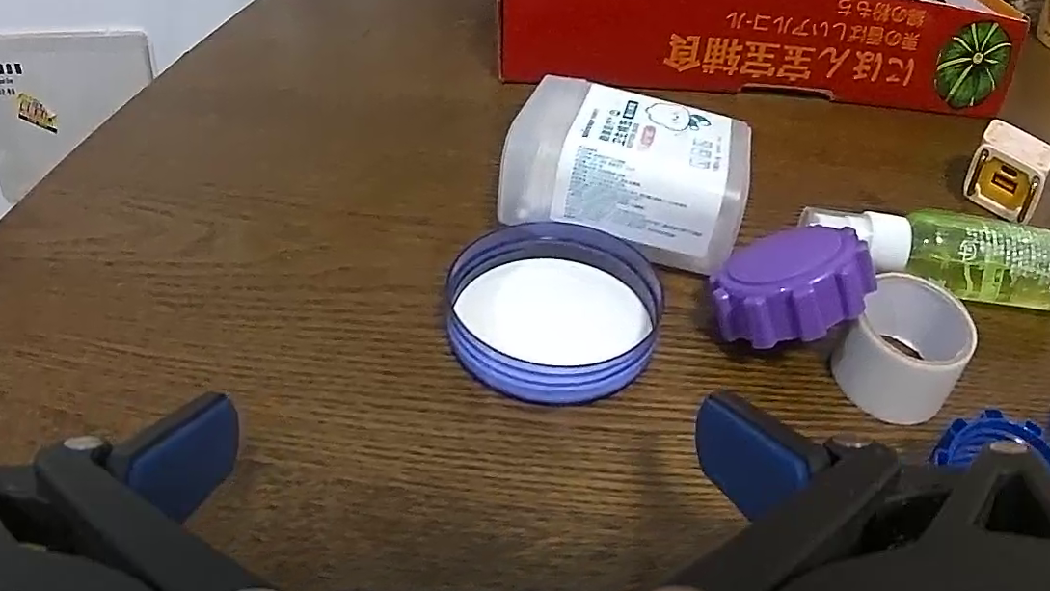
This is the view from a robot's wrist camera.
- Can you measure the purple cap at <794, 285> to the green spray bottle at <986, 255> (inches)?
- That's roughly 3.9 in.
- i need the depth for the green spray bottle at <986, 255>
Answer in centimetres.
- Looks like 21.3 cm.
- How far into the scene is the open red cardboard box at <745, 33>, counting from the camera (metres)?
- 0.350 m.
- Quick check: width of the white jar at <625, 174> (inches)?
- My estimate is 3.3 in.
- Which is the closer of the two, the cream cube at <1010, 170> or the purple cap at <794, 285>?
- The purple cap is in front.
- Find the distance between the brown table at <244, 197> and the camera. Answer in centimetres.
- Depth: 28.8 cm.
